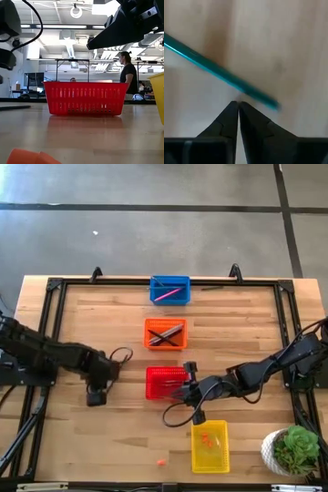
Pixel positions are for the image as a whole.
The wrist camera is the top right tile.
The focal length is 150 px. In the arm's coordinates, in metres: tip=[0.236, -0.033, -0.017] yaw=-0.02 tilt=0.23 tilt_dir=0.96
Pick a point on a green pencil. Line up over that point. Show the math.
Green pencil: at (186, 52)
Going straight down, the gripper lands at: (241, 108)
Error right in the image ~ -0.038 m
Error up in the image ~ 0.041 m
Image right, in the arm's axes = (cos(yaw), sin(yaw)) = (cos(-0.02), sin(-0.02)) = (1.000, -0.020)
Image up, in the arm's axes = (-sin(yaw), cos(yaw)) = (0.020, 1.000)
Move = error right * image right + error up * image up = -0.038 * (1.000, -0.020) + 0.041 * (0.020, 1.000) = (-0.037, 0.042) m
Target = tip + move = (0.236, -0.033) + (-0.037, 0.042) = (0.199, 0.009) m
Distance to move = sqrt((-0.037)**2 + 0.042**2) = 0.056 m
Already lined up (within 0.02 m)? 0.056 >= 0.02, so no
